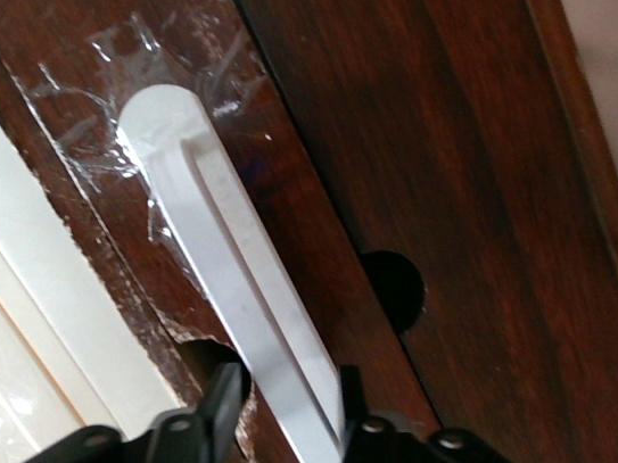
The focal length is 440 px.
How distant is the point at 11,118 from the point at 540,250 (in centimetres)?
22.8

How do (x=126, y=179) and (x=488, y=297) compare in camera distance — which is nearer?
(x=126, y=179)

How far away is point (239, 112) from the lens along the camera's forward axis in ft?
0.549

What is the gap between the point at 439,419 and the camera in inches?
8.59

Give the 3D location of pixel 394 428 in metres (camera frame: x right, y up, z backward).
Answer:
(0.022, -0.052, -0.116)

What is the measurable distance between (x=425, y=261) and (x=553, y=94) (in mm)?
92

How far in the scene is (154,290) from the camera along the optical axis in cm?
17.7

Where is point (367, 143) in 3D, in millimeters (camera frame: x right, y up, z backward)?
(24, 37, -183)

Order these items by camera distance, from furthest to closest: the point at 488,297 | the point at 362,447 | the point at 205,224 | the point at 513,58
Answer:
the point at 488,297
the point at 513,58
the point at 205,224
the point at 362,447

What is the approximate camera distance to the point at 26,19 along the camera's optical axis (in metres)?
0.151

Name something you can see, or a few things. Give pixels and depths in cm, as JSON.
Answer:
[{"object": "white bar handle", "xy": [232, 286], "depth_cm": 15.7}]

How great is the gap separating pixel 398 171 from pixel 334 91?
0.142 ft

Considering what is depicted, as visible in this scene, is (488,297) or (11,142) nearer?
(11,142)

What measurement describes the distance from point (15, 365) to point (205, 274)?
101 mm

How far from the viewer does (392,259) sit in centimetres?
19.7

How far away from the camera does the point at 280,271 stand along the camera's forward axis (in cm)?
16.5

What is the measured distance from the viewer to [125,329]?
0.605ft

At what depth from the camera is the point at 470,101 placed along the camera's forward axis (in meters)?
0.185
